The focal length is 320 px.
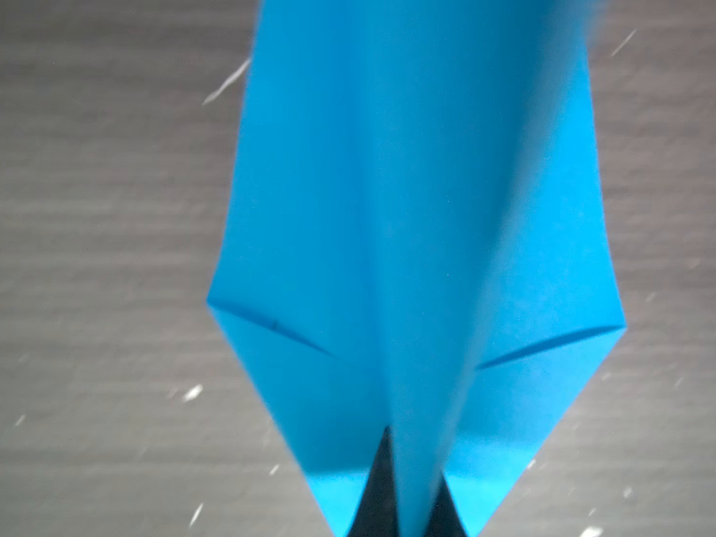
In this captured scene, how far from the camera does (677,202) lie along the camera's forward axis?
11.0cm

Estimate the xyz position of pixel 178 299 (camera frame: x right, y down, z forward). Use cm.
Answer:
(-6.9, 1.1, 13.9)

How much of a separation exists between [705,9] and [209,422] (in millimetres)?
243

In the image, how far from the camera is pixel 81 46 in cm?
12.3

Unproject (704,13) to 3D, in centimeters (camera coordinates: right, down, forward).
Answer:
(12.3, -8.5, 9.6)

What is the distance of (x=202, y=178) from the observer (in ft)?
0.42

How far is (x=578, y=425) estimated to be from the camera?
133 mm

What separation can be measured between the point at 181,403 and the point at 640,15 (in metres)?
0.23

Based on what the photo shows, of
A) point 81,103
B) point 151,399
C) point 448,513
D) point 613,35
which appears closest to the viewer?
point 448,513

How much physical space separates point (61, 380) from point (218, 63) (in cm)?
13.5

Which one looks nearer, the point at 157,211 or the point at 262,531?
the point at 157,211

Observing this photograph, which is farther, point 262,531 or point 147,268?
point 262,531

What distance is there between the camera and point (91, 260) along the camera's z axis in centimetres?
13.9

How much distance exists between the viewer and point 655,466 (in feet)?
0.44

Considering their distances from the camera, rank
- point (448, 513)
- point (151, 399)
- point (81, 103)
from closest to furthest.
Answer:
1. point (448, 513)
2. point (81, 103)
3. point (151, 399)

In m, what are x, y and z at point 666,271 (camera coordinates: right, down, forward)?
(0.126, 0.001, 0.115)

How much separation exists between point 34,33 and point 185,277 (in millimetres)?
89

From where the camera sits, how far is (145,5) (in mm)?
117

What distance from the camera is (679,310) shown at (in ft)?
0.39

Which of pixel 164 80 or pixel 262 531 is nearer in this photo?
pixel 164 80

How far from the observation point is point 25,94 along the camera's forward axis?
128 mm

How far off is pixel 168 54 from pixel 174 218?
53 millimetres

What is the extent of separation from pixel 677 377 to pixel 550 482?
0.07 metres
